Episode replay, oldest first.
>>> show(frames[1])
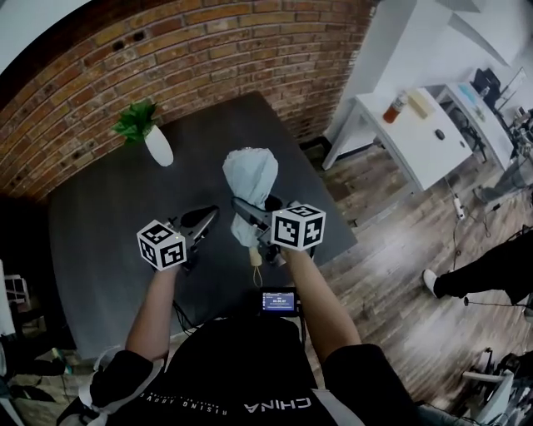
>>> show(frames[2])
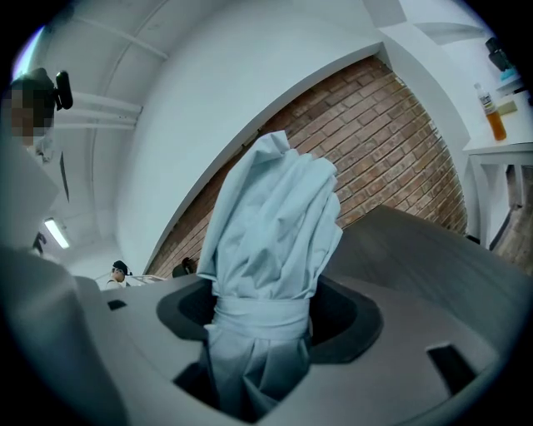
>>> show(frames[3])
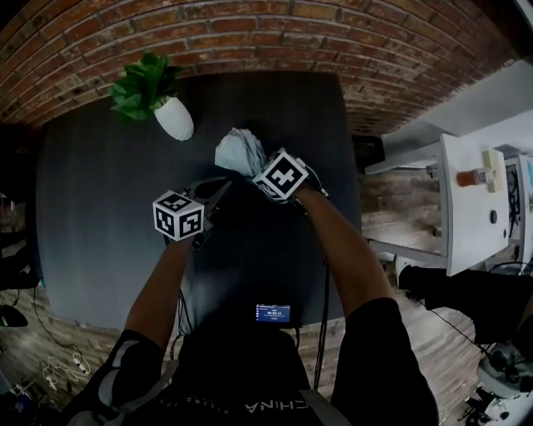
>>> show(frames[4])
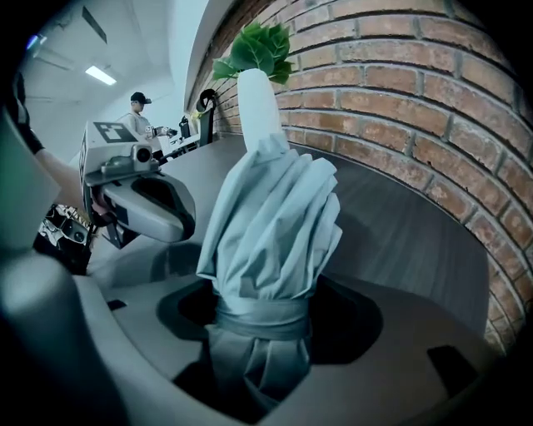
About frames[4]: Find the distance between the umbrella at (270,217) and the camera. The estimated depth of the umbrella at (270,217) from the camera is 2.8 in.
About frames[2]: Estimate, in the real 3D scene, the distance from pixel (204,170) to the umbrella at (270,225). The real-world distance between pixel (204,170) and the umbrella at (270,225) is approximately 27.4 in.
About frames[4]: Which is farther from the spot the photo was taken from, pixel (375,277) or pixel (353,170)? When pixel (375,277) and pixel (353,170) are compared by camera distance, the farther is pixel (353,170).
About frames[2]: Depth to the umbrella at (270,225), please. The umbrella at (270,225) appears at a camera distance of 2.6 in.
